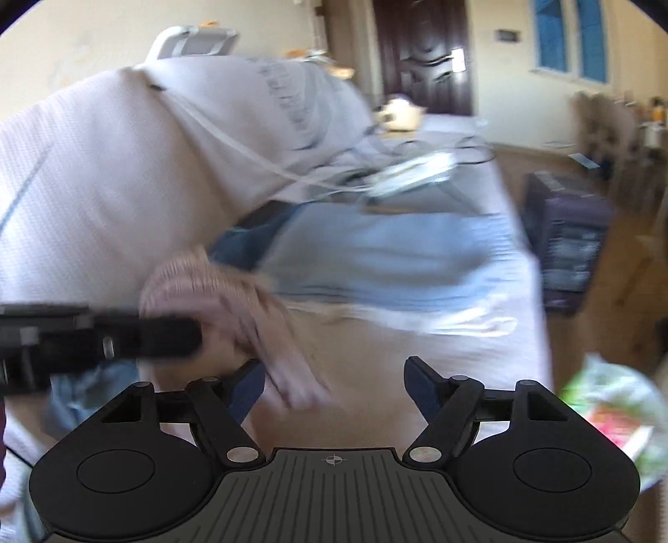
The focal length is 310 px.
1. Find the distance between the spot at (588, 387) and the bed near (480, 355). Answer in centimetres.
25.9 centimetres
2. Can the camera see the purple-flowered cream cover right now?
no
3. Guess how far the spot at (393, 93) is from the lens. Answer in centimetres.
294.7 centimetres
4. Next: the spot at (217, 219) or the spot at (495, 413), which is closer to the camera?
the spot at (495, 413)
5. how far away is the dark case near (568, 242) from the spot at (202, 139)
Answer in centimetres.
101.1 centimetres
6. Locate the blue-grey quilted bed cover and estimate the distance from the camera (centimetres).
can't see any blue-grey quilted bed cover
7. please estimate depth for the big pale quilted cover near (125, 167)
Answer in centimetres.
44.1 centimetres
